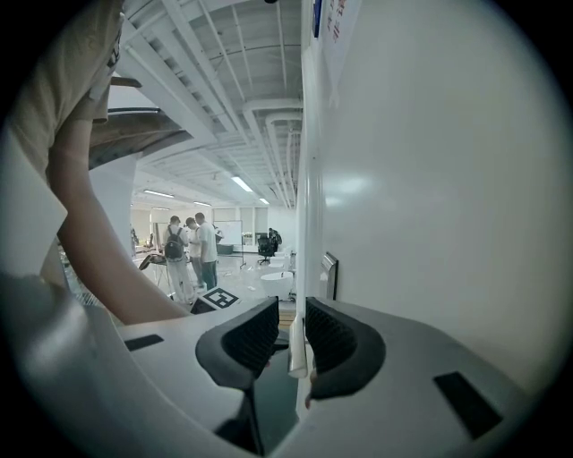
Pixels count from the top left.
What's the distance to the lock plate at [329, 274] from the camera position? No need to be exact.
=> 20 centimeters
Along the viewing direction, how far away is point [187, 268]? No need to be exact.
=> 228 centimeters
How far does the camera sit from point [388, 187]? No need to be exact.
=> 8 centimeters
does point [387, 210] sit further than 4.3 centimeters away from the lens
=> Yes
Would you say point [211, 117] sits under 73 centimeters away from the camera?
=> No
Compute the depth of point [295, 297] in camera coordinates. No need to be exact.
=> 264 centimeters
